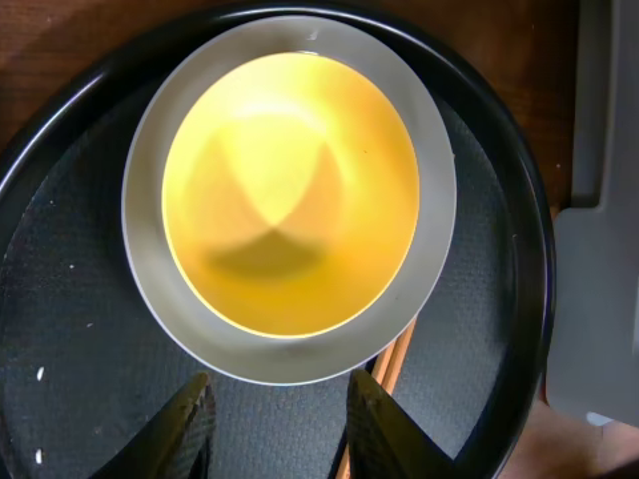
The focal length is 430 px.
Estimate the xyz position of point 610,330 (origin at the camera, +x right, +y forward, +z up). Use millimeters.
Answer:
(203, 318, -64)

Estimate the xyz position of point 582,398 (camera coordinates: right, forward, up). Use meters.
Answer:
(0.198, 0.340, -0.120)

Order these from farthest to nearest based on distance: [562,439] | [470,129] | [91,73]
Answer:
[562,439]
[470,129]
[91,73]

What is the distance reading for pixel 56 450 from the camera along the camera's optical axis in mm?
198

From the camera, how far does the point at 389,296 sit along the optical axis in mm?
273

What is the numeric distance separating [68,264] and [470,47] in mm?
269

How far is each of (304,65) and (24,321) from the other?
0.556 ft

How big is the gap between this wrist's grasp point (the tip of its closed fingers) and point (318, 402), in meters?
0.183

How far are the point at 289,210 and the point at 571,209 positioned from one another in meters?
0.224

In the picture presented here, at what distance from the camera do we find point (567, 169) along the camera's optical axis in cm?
34.3

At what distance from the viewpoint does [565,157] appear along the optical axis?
34.0cm

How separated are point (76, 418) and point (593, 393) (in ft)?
1.138

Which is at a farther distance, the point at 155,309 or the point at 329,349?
the point at 329,349

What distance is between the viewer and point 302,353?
0.811ft

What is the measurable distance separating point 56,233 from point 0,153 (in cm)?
4.1

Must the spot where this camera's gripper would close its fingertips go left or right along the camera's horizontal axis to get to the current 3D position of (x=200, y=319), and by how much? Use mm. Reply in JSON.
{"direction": "left", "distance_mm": 52}

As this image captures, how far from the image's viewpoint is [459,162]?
290mm

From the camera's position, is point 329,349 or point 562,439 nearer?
point 329,349

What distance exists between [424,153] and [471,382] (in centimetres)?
17.6

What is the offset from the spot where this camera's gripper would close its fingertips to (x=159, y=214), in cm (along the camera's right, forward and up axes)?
(-6.4, 9.5, 4.5)

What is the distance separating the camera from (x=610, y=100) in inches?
11.78

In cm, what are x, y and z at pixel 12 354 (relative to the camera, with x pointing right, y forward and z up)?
(-13.9, 18.4, -5.2)

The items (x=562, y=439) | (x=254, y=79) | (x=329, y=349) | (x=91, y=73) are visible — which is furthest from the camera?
(x=562, y=439)

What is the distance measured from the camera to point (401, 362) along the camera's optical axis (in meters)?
0.284

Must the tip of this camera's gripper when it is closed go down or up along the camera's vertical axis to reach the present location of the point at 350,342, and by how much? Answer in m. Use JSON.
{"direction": "down", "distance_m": 0.027}

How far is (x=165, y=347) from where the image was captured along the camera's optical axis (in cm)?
21.7

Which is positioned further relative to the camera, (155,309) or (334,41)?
(334,41)
